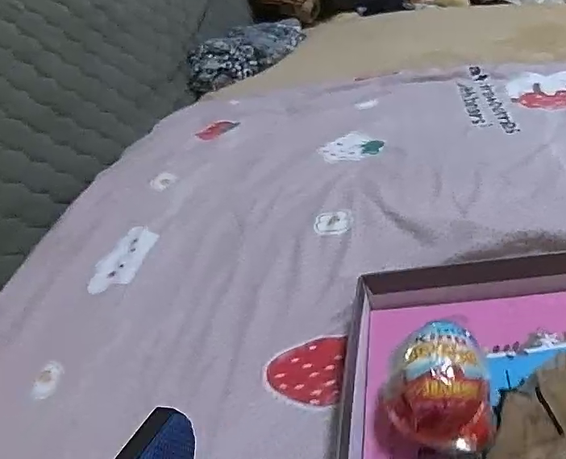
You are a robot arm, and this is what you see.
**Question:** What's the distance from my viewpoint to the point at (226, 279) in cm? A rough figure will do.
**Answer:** 40

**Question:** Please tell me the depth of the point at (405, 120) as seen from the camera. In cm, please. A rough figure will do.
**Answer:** 58

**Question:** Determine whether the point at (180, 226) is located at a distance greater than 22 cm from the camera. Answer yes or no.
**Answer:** Yes

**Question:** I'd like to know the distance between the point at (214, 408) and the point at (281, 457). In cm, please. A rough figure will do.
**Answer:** 6

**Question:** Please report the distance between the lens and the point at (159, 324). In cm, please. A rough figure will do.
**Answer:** 38

